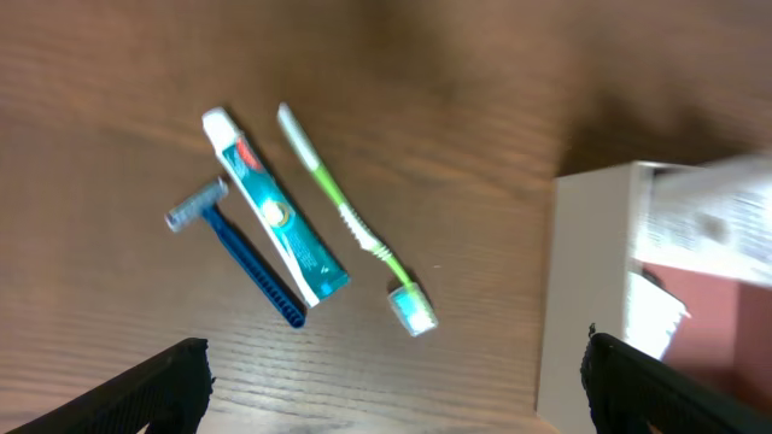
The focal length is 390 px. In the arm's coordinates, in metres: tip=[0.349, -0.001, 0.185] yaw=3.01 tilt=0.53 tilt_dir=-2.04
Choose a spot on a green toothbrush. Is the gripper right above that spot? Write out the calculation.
Green toothbrush: at (411, 306)
Where the gripper would land: (333, 274)
Offset right in the image: about 0.058 m
Offset up in the image: about -0.025 m
Image right, in the arm's axes = (cos(yaw), sin(yaw)) = (cos(3.01), sin(3.01)) = (-0.991, 0.131)
Image up, in the arm's axes = (-sin(yaw), cos(yaw)) = (-0.131, -0.991)
Move = offset right * image right + offset up * image up = 0.058 * (-0.991, 0.131) + (-0.025) * (-0.131, -0.991) = (-0.054, 0.032) m
Target = tip + move = (0.349, -0.001) + (-0.054, 0.032) = (0.295, 0.031) m
Distance to move = sqrt((-0.054)^2 + 0.032^2) = 0.063 m
Lined up (within 0.02 m)? 0.063 >= 0.02, so no
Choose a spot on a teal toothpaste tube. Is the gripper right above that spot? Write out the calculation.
Teal toothpaste tube: at (320, 276)
Where the gripper would land: (333, 274)
Offset right in the image: about -0.010 m
Offset up in the image: about -0.001 m
Image right, in the arm's axes = (cos(yaw), sin(yaw)) = (cos(3.01), sin(3.01)) = (-0.991, 0.131)
Image up, in the arm's axes = (-sin(yaw), cos(yaw)) = (-0.131, -0.991)
Move = offset right * image right + offset up * image up = -0.010 * (-0.991, 0.131) + (-0.001) * (-0.131, -0.991) = (0.010, 0.000) m
Target = tip + move = (0.349, -0.001) + (0.010, 0.000) = (0.359, -0.001) m
Distance to move = sqrt(0.010^2 + 0.000^2) = 0.010 m
Lined up (within 0.02 m)? 0.010 < 0.02, so yes
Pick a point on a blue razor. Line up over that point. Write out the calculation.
Blue razor: at (199, 205)
Where the gripper would land: (333, 274)
Offset right in the image: about -0.095 m
Offset up in the image: about 0.049 m
Image right, in the arm's axes = (cos(yaw), sin(yaw)) = (cos(3.01), sin(3.01)) = (-0.991, 0.131)
Image up, in the arm's axes = (-sin(yaw), cos(yaw)) = (-0.131, -0.991)
Move = offset right * image right + offset up * image up = -0.095 * (-0.991, 0.131) + 0.049 * (-0.131, -0.991) = (0.088, -0.061) m
Target = tip + move = (0.349, -0.001) + (0.088, -0.061) = (0.437, -0.062) m
Distance to move = sqrt(0.088^2 + (-0.061)^2) = 0.107 m
Lined up already (within 0.02 m)? 0.107 >= 0.02, so no
